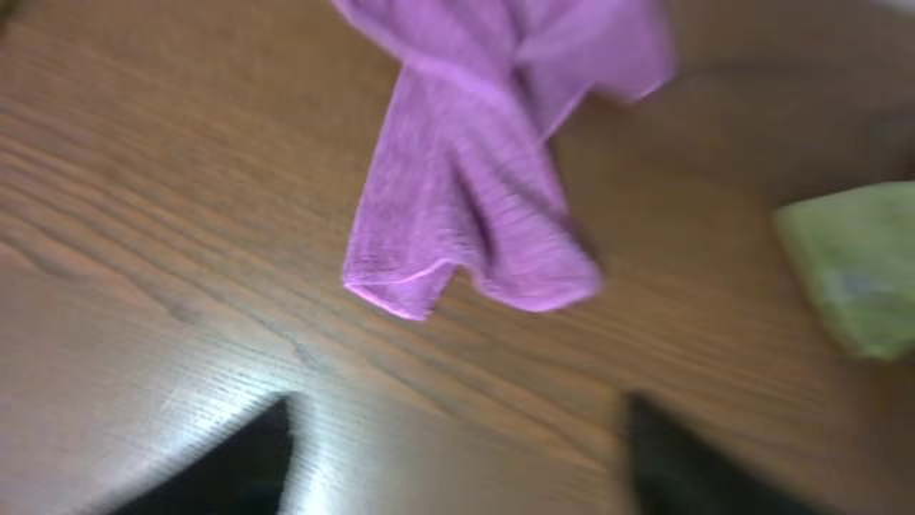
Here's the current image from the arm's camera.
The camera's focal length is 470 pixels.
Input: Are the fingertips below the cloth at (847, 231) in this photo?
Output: yes
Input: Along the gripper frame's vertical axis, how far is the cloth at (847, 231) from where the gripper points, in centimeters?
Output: 3.2 down
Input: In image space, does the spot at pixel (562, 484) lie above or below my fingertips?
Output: below
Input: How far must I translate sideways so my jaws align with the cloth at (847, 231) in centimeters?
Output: 24.0 to the right
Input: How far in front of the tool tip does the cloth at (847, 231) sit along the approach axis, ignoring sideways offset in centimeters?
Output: 19.3
